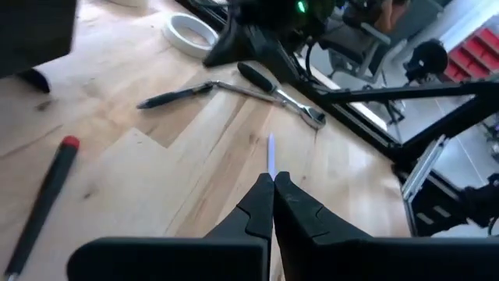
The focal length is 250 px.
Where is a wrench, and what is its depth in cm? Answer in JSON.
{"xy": [313, 116], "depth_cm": 47.2}
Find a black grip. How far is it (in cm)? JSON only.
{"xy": [260, 81], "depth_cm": 46.1}
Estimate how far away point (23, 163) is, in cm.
20.3
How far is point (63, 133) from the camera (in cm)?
23.4
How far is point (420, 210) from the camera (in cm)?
62.1
